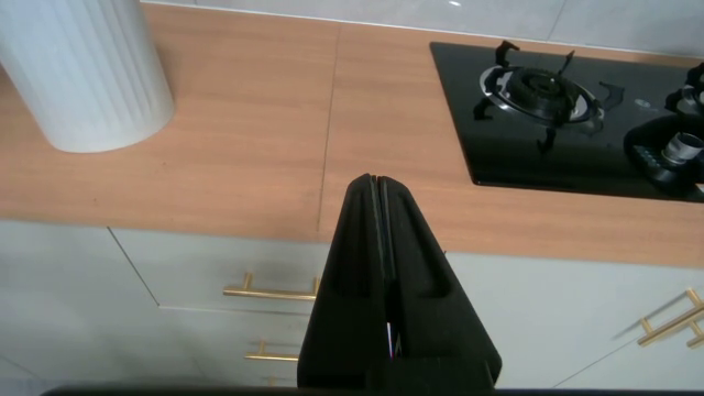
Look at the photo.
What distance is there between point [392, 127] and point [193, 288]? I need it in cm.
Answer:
34.1
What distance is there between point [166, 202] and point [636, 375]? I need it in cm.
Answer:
91.1
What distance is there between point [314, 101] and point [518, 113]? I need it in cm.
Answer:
30.7
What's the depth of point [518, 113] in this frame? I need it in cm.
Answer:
54.1
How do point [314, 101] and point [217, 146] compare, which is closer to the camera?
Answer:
point [217, 146]
